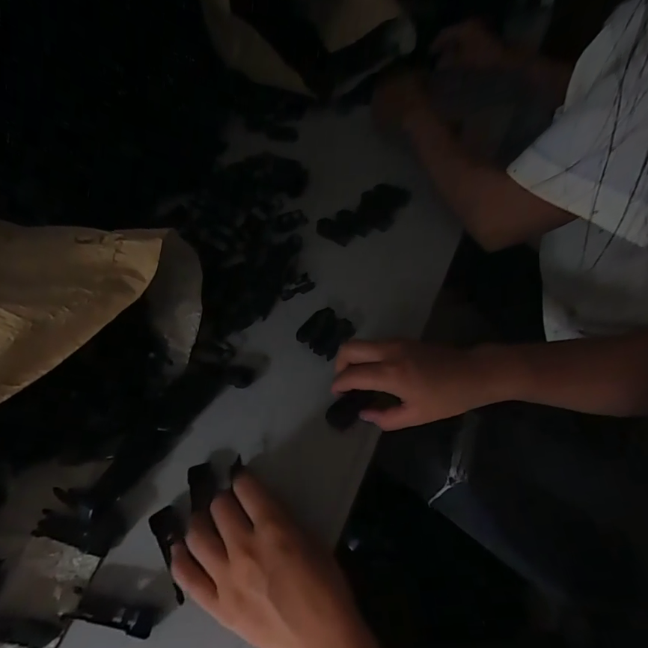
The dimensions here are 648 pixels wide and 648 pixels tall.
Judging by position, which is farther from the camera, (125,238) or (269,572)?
(125,238)

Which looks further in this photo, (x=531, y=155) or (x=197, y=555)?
(x=531, y=155)

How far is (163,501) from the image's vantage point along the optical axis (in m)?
0.35

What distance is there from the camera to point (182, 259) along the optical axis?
38.5 centimetres

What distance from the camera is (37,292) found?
0.906ft

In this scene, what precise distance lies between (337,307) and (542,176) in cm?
23.3

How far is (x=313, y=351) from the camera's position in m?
0.42

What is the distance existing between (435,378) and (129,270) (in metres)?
0.25

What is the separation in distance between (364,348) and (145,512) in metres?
0.23

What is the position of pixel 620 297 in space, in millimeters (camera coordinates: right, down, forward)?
(351, -31, 497)

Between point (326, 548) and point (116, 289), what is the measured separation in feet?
0.79

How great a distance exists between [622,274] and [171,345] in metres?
0.51

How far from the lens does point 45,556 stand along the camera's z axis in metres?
0.33

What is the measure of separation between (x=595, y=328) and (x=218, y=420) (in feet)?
1.50

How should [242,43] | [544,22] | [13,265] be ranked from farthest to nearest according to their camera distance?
[544,22] > [242,43] > [13,265]

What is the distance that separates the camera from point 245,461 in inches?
14.45

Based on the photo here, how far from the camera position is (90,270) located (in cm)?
30.3

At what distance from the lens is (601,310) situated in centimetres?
50.8

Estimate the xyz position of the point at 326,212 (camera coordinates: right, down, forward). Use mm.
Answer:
(3, -144, 542)

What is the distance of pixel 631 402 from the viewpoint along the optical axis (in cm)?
35.7

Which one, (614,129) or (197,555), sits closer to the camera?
(197,555)

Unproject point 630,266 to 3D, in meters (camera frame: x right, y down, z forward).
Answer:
(0.354, -0.066, 0.486)

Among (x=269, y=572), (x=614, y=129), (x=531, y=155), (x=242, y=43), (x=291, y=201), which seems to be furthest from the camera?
(x=242, y=43)
